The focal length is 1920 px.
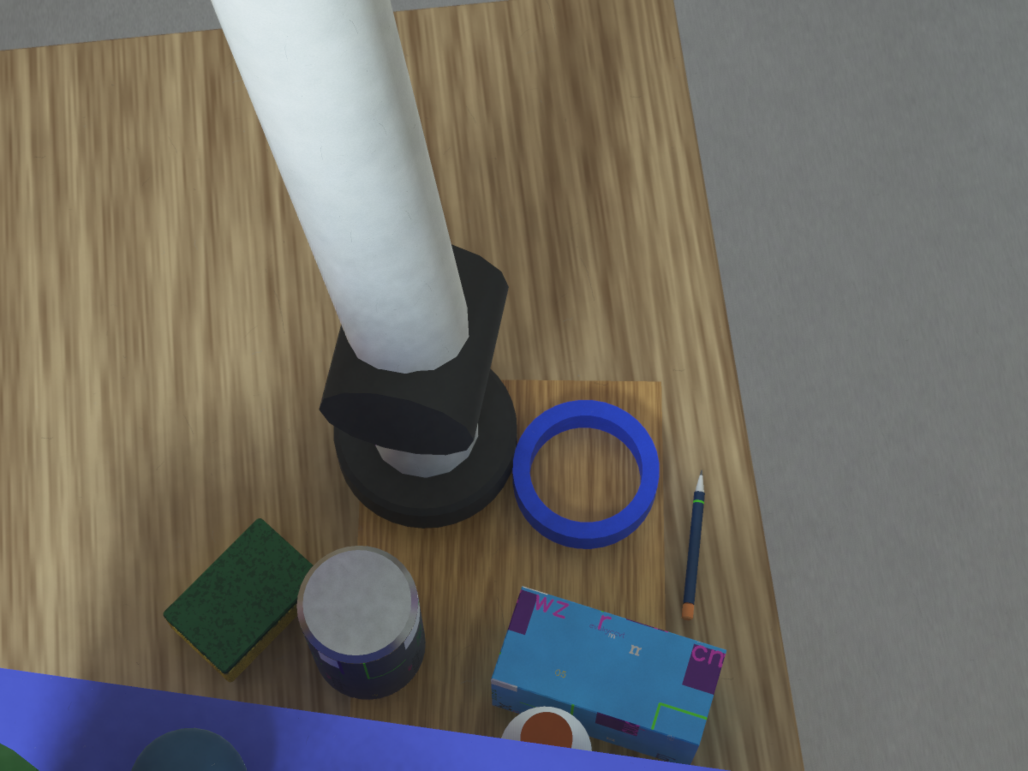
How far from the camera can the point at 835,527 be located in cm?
209.3

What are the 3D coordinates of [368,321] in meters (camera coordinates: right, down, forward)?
(-0.079, -0.035, 1.042)

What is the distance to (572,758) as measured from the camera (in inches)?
36.96

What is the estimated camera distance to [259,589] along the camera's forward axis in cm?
125.0

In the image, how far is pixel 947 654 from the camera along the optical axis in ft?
6.696

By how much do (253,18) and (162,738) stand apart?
34.4cm

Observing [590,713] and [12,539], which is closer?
[590,713]

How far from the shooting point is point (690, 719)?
117.3 centimetres

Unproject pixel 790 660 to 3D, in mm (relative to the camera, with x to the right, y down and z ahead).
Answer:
(294, 292, 2039)

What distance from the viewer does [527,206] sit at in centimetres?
138.8

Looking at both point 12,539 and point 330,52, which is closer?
point 330,52

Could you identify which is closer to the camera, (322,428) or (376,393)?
(376,393)

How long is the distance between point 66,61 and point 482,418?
435 millimetres

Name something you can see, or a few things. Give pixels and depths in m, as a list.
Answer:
- can [362,622]: 1.161 m
- pen [693,550]: 1.285 m

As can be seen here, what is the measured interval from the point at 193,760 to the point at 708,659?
1.328ft

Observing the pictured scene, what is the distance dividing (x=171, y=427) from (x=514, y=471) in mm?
242

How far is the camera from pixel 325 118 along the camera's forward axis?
840 mm

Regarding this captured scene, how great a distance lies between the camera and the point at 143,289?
4.474ft
